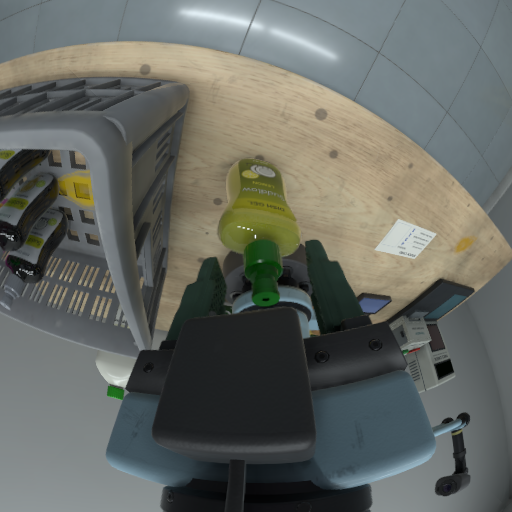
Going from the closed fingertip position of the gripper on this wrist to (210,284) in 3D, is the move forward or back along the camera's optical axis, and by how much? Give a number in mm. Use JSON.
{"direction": "back", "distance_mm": 31}

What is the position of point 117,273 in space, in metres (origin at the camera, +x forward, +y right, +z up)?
(0.117, -0.082, -0.010)

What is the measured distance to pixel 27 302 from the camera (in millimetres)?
222

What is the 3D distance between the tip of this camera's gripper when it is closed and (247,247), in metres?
0.017

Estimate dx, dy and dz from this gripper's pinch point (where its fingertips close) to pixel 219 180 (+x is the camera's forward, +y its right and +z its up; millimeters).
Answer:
(102, -50, 98)

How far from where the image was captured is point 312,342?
6.8 cm

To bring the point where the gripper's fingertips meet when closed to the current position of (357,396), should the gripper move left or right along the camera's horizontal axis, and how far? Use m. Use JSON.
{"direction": "right", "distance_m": 0.021}

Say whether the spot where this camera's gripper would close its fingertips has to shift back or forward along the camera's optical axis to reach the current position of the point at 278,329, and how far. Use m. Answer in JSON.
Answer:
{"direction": "back", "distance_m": 0.109}

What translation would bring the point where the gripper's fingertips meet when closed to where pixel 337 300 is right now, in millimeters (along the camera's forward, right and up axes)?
(-65, 30, -13)

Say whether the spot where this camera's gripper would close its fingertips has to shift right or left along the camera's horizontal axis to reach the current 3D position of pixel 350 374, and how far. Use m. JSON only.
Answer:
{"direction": "right", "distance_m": 0.022}

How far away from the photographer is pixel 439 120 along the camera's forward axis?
2.853ft

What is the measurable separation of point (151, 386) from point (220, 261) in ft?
1.030

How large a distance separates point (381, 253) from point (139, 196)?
39.7cm

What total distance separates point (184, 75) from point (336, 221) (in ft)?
0.900

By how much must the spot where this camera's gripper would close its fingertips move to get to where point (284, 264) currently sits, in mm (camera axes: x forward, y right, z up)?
(155, 34, -5)

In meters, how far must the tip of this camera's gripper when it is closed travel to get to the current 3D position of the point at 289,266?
0.164

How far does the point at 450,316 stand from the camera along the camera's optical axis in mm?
1160

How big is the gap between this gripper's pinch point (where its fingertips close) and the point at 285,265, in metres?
0.161

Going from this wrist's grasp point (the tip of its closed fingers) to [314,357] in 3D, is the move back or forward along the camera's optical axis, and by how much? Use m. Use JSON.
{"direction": "back", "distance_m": 0.095}

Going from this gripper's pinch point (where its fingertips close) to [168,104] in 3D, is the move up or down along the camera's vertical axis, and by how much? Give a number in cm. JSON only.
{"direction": "up", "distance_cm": 10.8}
